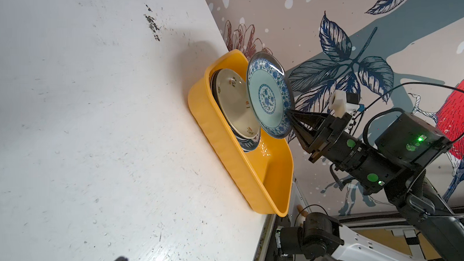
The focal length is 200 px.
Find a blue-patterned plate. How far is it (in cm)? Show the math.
Position in the image: (270, 92)
Edges: (255, 54), (285, 136)
Size in the image = √((285 − 255)² + (136 − 54)²) = 87 px
True size ≈ 15.1 cm
Distance = focal length × true size ÷ size in the image = 200 × 15.1 ÷ 87 = 34.7 cm
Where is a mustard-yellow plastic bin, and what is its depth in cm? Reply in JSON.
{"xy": [255, 179], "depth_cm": 39.1}
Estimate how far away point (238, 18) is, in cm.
62.1
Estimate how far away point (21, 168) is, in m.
0.183
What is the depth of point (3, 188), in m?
0.171
